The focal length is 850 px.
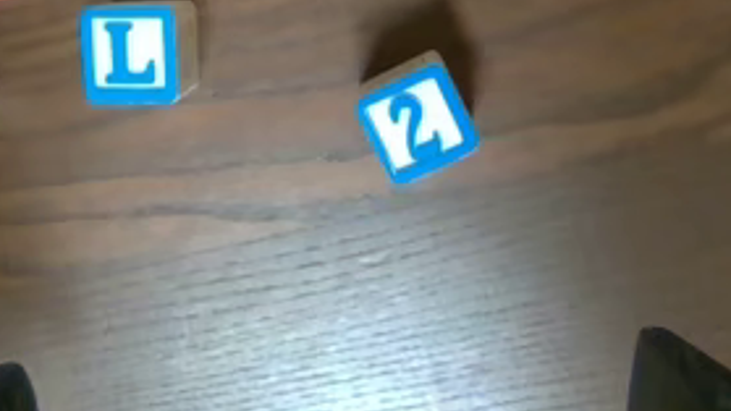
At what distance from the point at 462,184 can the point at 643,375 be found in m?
0.201

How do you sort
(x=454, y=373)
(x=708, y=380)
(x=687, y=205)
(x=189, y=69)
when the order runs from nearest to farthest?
(x=708, y=380), (x=189, y=69), (x=687, y=205), (x=454, y=373)

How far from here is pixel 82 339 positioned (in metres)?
0.320

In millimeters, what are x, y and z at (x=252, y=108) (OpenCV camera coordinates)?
(-39, -34, 291)

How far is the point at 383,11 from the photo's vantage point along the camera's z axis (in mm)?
279

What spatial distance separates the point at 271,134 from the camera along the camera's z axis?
29.3 centimetres

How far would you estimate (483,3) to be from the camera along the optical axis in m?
0.277

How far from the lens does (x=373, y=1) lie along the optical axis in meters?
0.278

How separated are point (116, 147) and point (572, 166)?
0.519 ft

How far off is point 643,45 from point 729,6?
2.9cm

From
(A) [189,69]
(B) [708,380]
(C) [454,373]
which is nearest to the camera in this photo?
(B) [708,380]

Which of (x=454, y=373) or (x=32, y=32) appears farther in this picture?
(x=454, y=373)

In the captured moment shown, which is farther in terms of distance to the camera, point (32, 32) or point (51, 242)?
point (51, 242)

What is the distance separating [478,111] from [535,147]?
2.3 cm

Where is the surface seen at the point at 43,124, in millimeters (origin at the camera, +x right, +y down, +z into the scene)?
(-115, -29, 295)

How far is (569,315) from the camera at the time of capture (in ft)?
1.014

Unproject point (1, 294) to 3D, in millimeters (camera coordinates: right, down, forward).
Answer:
(-137, 33, 316)

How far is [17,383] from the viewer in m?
0.091

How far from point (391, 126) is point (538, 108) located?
0.057 metres

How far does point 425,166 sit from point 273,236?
0.228 feet

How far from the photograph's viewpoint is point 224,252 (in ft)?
1.008

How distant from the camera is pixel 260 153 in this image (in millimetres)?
295

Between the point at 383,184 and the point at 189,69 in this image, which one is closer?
the point at 189,69
